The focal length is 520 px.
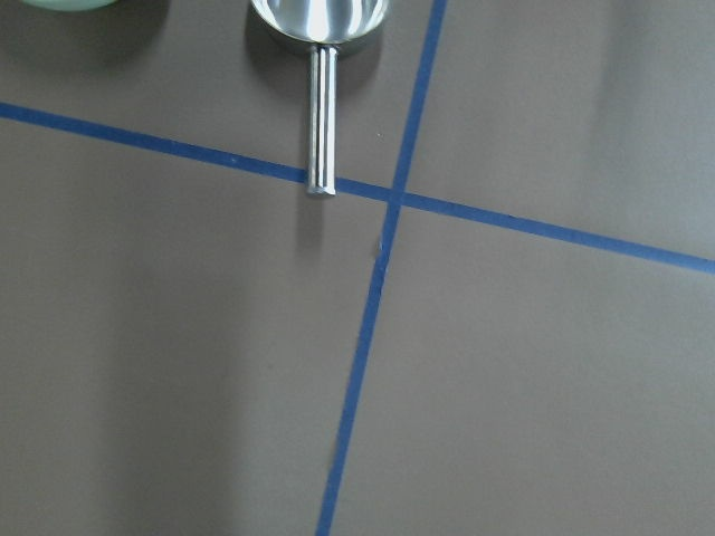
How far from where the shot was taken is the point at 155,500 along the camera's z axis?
360mm

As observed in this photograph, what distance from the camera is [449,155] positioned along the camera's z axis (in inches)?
14.79

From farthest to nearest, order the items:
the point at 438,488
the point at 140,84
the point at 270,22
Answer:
1. the point at 438,488
2. the point at 140,84
3. the point at 270,22

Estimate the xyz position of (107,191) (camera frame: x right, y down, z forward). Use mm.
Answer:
(-171, -51, 353)

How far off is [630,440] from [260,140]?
355 mm

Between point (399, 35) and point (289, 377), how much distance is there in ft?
0.844

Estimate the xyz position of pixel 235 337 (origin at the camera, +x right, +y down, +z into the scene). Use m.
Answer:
(-0.087, 0.050, 0.363)

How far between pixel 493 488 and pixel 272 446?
0.546 ft

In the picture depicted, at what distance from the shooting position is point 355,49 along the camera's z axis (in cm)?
35.2

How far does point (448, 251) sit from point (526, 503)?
0.198 metres

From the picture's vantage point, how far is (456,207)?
377 millimetres

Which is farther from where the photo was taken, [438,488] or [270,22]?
[438,488]

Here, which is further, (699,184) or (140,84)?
(699,184)

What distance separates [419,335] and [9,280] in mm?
284

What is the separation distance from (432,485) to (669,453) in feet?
0.613

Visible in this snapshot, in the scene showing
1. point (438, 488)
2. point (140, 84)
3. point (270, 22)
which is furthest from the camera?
point (438, 488)

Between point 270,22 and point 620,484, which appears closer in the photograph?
point 270,22

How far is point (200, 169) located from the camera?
358mm

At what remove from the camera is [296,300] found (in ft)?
1.203

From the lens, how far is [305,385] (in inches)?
14.51

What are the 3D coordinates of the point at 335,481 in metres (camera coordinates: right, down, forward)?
(-0.017, 0.155, 0.372)

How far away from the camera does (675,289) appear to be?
1.294 ft

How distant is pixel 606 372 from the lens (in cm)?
39.0
